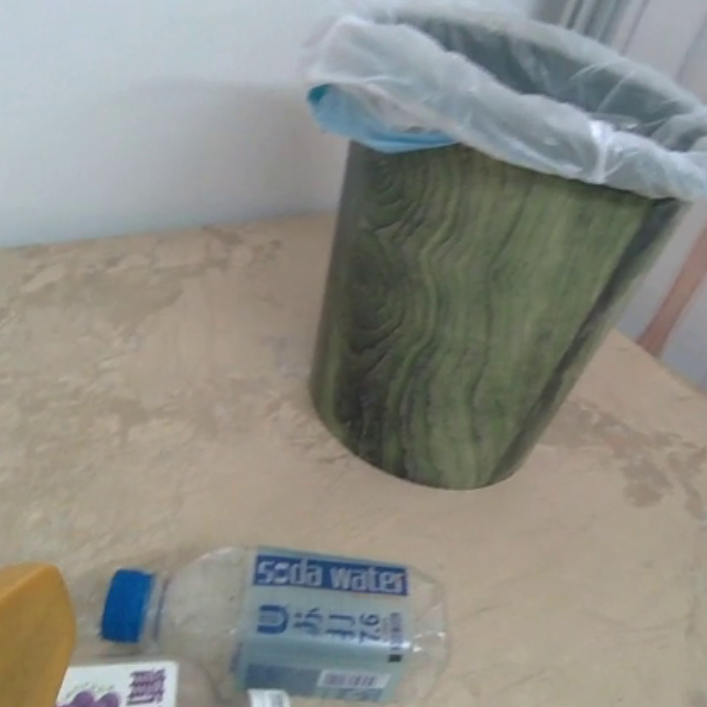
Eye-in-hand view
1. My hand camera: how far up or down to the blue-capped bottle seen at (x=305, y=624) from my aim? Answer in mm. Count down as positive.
172
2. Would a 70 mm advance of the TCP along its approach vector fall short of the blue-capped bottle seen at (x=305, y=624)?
yes
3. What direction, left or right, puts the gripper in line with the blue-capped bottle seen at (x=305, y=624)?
left
